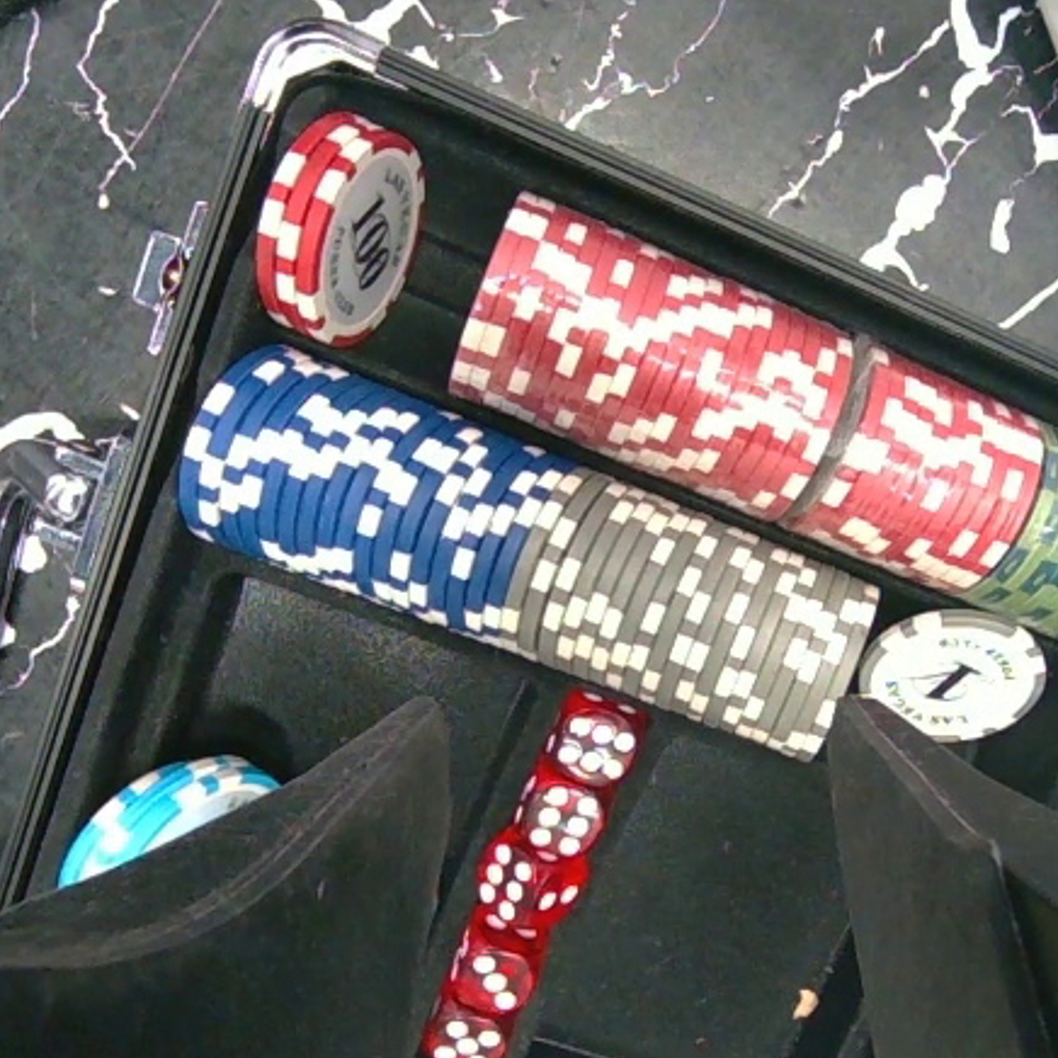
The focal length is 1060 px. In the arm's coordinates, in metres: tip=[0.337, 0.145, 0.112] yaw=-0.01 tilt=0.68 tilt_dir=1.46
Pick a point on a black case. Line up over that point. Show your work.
Black case: pixel (248, 666)
Going straight down, the gripper lands at: (618, 633)
Offset right in the picture ≈ -0.079 m
Offset up in the picture ≈ -0.015 m
Picture right, in the arm's axes = (cos(yaw), sin(yaw)) = (cos(-0.01), sin(-0.01)) = (1.000, -0.010)
Picture up, in the arm's axes = (-sin(yaw), cos(yaw)) = (0.010, 1.000)
Move = offset right · picture right + offset up · picture up = -0.079 · (1.000, -0.010) + (-0.015) · (0.010, 1.000) = (-0.079, -0.014) m
Goal = tip + move = (0.337, 0.145) + (-0.079, -0.014) = (0.258, 0.131) m
Length of the move = √((-0.079)² + (-0.014)²) = 0.080 m
Lined up to begin with (within 0.02 m)? 0.080 ≥ 0.02, so no
